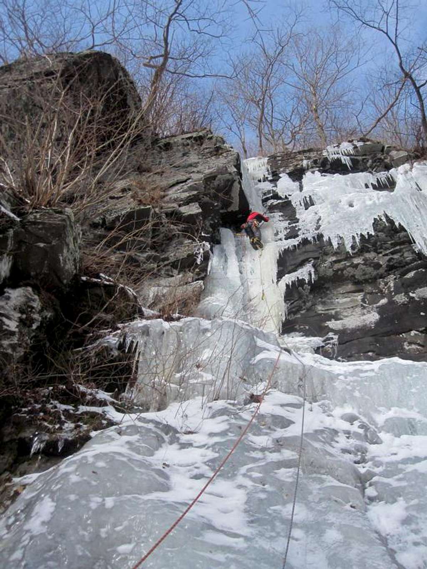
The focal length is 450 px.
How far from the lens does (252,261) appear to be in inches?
294

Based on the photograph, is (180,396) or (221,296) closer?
(180,396)

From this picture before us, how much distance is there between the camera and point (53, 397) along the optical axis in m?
3.18

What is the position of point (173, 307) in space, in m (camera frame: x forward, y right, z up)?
(4.69, -0.42, -0.24)

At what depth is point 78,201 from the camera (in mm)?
4762

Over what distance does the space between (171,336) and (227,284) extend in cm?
292

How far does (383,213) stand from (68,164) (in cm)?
498

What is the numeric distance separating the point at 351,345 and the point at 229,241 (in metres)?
2.91

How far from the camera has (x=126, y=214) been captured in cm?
679

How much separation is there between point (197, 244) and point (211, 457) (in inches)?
177

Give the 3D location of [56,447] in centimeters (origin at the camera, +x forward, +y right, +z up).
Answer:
(280, -97, -101)

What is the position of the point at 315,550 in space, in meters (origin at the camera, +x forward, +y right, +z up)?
(2.04, 0.46, -1.19)

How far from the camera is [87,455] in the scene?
2490 millimetres

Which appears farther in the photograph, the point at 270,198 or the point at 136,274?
the point at 270,198

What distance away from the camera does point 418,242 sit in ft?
21.7

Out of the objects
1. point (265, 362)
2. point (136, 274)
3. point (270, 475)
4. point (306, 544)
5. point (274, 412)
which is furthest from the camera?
point (136, 274)

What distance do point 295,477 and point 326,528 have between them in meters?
0.45

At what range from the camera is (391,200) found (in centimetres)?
718

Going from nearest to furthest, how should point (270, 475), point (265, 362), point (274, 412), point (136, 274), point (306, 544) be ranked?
point (306, 544) < point (270, 475) < point (274, 412) < point (265, 362) < point (136, 274)

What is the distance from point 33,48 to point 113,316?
3.23 meters

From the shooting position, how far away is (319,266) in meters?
6.84

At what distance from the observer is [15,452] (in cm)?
279

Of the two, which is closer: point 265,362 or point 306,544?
point 306,544
